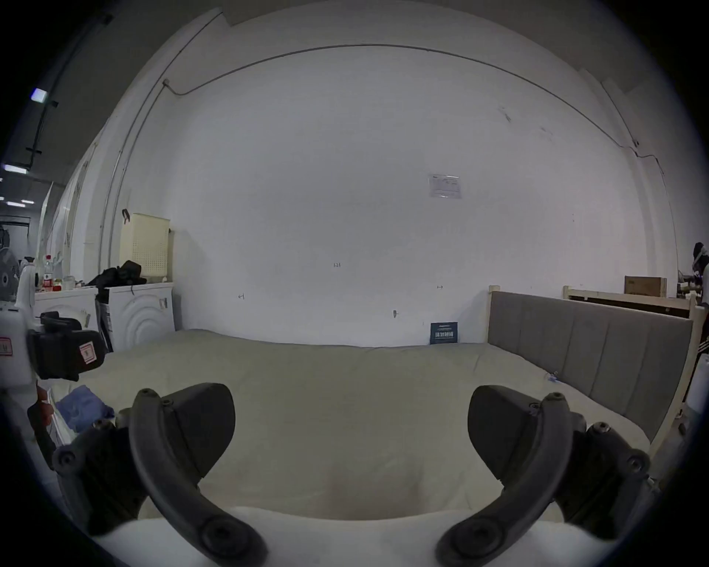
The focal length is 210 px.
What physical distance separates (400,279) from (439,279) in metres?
0.241

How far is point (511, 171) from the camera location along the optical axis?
1.110 metres

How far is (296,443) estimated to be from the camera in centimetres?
38.4

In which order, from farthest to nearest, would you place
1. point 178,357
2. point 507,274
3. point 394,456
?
1. point 507,274
2. point 178,357
3. point 394,456

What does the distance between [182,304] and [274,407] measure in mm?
1360

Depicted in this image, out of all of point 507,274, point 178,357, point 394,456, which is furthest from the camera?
point 507,274

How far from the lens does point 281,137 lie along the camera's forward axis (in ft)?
3.872

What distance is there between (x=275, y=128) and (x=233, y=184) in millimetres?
508

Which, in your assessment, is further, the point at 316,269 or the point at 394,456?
the point at 316,269

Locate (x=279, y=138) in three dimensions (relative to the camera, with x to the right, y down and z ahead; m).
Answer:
(-0.524, -1.021, 1.181)

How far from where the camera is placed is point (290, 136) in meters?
1.178

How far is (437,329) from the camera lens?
1.179 meters

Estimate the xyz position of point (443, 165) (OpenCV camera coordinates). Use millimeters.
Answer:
(577, -769, 1151)

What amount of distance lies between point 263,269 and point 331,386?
0.859 m

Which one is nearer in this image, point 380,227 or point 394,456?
point 394,456

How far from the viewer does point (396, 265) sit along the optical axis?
46.78 inches

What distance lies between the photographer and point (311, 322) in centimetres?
121.3

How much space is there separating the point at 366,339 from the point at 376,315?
154 millimetres

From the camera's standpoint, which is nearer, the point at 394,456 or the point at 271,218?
the point at 394,456

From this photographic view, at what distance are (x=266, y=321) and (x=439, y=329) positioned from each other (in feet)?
3.489

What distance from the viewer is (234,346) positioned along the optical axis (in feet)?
3.277

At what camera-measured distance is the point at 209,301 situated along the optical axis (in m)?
1.258

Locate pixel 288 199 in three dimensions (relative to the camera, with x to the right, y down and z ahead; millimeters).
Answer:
(-411, -524, 1200)
